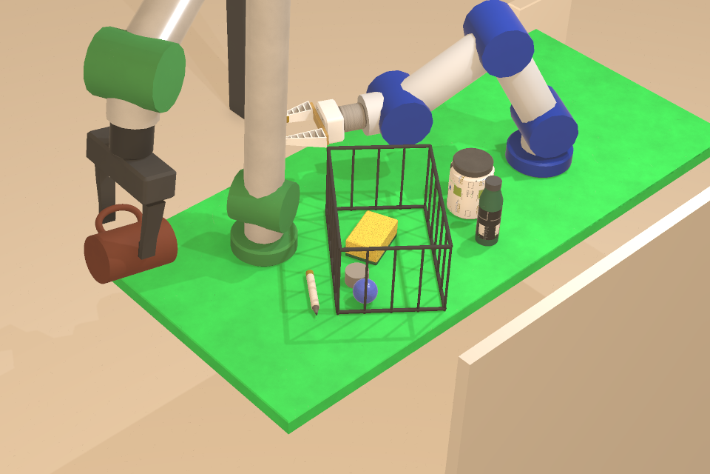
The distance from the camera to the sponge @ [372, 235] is 2.5m.
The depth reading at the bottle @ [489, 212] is 2.5m.
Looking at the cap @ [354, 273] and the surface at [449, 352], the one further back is the surface at [449, 352].
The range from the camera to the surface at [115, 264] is 1.9m.
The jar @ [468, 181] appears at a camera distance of 2.5m.
